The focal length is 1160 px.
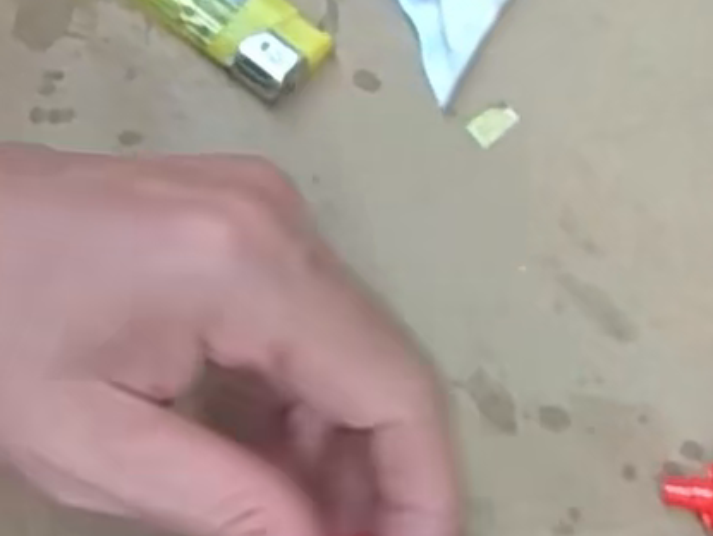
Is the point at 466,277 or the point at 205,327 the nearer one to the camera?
the point at 205,327

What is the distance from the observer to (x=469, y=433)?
0.905 ft

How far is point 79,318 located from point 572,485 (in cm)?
13.3

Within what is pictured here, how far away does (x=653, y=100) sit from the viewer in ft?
0.976

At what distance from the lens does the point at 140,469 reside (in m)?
0.198

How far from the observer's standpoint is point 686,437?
0.273 metres

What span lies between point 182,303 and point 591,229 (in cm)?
13.5

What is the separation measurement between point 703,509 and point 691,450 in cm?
1.6

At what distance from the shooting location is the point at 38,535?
27.0cm

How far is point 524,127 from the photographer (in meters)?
0.296

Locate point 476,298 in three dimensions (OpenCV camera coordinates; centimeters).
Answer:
(3.0, 0.7, 28.2)

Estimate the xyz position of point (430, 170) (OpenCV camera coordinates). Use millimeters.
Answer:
(19, -25, 293)

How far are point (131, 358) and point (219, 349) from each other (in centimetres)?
1.6

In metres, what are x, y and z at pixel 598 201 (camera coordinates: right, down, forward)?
(0.062, -0.017, 0.291)

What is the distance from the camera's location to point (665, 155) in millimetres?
293

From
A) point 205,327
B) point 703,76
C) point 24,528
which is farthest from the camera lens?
point 703,76

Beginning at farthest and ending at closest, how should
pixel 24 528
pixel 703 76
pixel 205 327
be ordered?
1. pixel 703 76
2. pixel 24 528
3. pixel 205 327

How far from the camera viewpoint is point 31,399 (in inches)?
7.63

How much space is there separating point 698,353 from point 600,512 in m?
0.046

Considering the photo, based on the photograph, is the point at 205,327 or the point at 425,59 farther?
the point at 425,59

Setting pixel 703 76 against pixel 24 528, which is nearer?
pixel 24 528

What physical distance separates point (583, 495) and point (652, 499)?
0.016 m

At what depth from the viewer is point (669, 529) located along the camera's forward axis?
26.8cm
